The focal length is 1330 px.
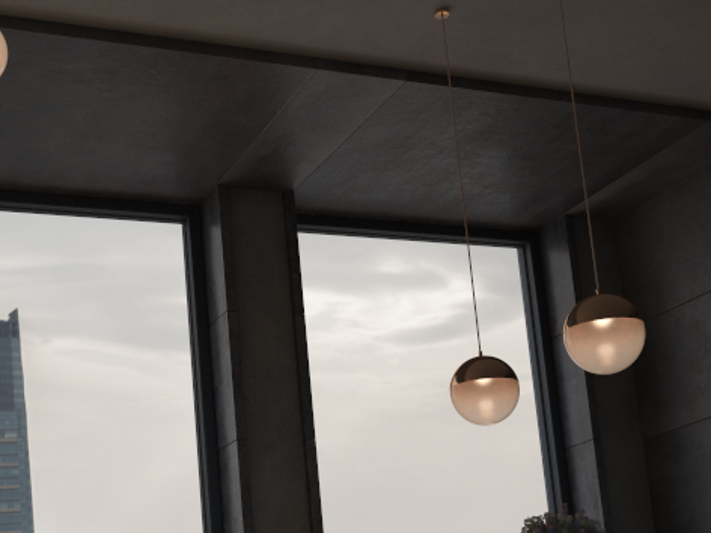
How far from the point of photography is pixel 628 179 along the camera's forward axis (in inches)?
262

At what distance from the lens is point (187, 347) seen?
20.4ft

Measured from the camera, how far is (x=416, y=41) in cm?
519

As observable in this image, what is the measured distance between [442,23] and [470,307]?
2.20 metres

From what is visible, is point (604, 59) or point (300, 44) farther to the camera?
point (604, 59)

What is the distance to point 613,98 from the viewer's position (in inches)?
230

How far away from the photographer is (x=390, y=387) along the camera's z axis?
21.6 ft

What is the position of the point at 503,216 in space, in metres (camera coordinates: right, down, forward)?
(0.77, -0.26, 6.97)

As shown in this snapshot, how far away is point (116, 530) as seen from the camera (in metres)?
5.77

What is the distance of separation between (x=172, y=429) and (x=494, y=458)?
1707mm

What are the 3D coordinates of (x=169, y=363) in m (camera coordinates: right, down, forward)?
(-0.86, 0.45, 6.14)

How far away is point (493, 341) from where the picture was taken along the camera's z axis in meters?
6.94

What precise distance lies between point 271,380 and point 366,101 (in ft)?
4.43

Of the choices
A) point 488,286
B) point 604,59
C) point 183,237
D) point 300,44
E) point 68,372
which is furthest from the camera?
point 488,286

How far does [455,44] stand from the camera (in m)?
5.24

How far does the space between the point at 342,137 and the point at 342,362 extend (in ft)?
4.01

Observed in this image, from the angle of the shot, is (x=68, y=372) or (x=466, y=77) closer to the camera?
(x=466, y=77)

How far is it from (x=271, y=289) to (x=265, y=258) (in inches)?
6.0

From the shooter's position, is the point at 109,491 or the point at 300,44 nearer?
the point at 300,44

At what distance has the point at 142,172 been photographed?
236 inches

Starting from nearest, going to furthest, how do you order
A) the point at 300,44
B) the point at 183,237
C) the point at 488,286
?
the point at 300,44 → the point at 183,237 → the point at 488,286

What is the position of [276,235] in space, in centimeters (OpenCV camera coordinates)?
(-37, -14, 629)

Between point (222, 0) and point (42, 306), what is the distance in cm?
187
